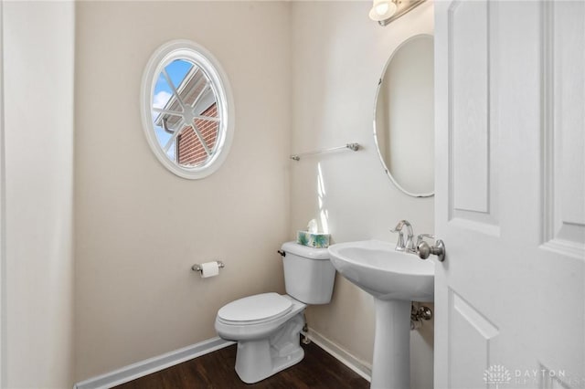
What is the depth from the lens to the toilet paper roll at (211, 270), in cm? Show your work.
Edges: (201, 269), (219, 269)
Actual size across the view ≈ 12.3 cm
Size in the image = 219 - 201 = 18 px
Focal length ≈ 290 px
Depth = focal length × actual size / size in the image = 290 × 12.3 / 18 = 198.2 cm
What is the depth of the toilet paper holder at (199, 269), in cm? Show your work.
Edges: (191, 268), (224, 263)
Actual size across the view ≈ 22.4 cm
Size in the image = √((224 - 191)² + (268 - 263)²) = 33 px
Depth = focal length × actual size / size in the image = 290 × 22.4 / 33 = 196.8 cm
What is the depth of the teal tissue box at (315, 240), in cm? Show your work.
Edges: (297, 238), (330, 241)
Actual size across the view ≈ 22.8 cm
Size in the image = √((330 - 297)² + (241 - 238)²) = 33 px
Depth = focal length × actual size / size in the image = 290 × 22.8 / 33 = 200.4 cm
